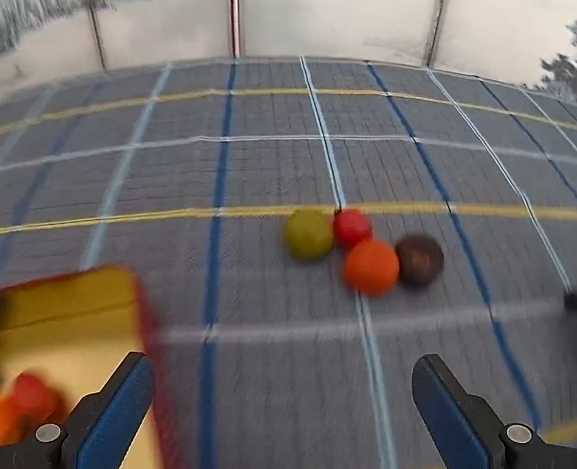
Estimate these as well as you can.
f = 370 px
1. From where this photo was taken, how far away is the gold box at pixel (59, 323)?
22.2 cm
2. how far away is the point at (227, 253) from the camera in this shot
27.5 cm
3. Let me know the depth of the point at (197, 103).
42.6 cm
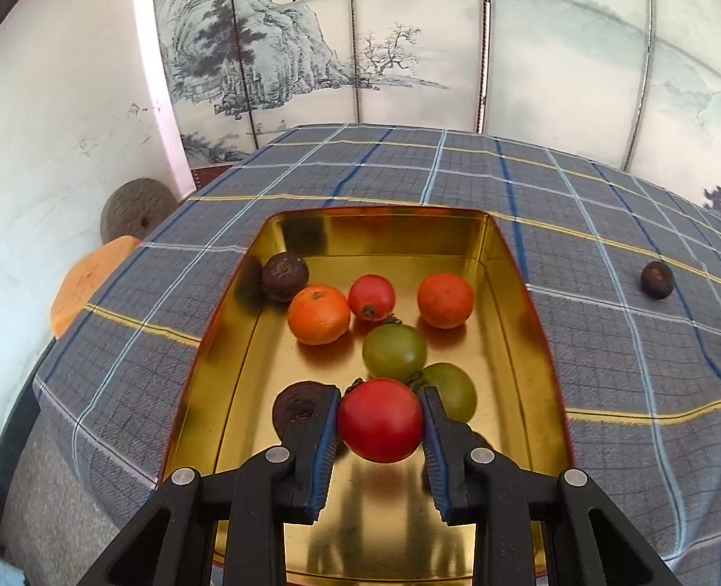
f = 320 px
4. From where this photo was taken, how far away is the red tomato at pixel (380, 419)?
9.6 cm
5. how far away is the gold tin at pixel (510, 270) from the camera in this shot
18.7 cm
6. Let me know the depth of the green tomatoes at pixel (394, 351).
16.5 cm
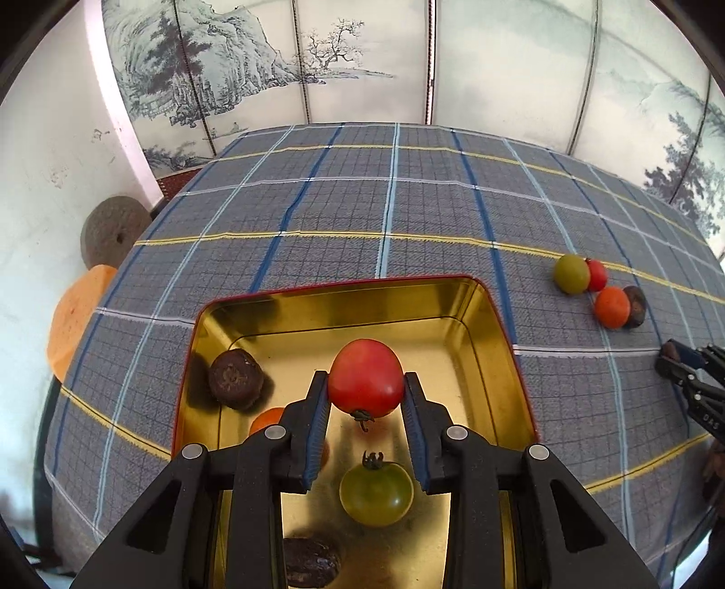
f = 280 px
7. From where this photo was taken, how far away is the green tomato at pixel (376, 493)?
10.9 cm
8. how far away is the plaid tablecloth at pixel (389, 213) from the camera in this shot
27.1 cm
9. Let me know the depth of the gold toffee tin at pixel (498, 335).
13.9 cm
